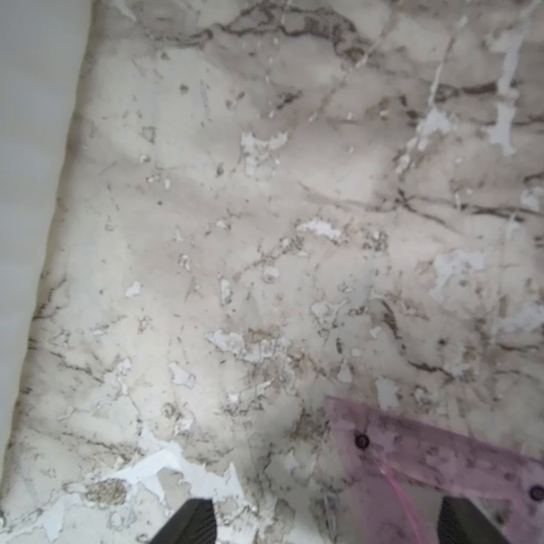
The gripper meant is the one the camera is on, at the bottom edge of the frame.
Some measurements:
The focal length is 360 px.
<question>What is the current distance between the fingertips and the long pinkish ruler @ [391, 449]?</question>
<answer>3 cm</answer>
